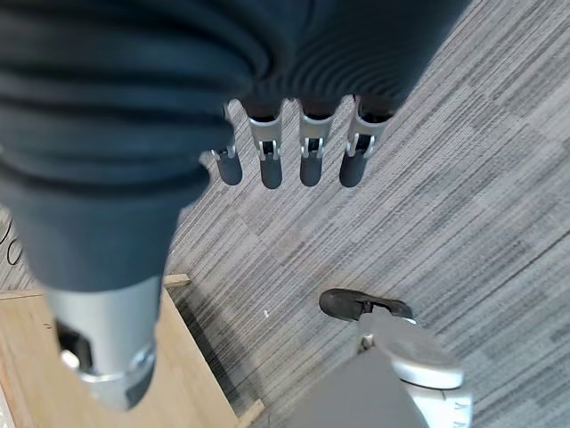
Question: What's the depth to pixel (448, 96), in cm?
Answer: Approx. 57.5 cm.

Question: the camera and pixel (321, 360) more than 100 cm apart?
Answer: No.

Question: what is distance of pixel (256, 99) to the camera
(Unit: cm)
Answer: Approx. 8.7 cm.

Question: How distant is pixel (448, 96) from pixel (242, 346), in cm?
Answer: Approx. 74.8 cm.

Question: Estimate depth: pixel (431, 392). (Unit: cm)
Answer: Approx. 25.4 cm.

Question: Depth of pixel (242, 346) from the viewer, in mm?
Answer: Approx. 747 mm.

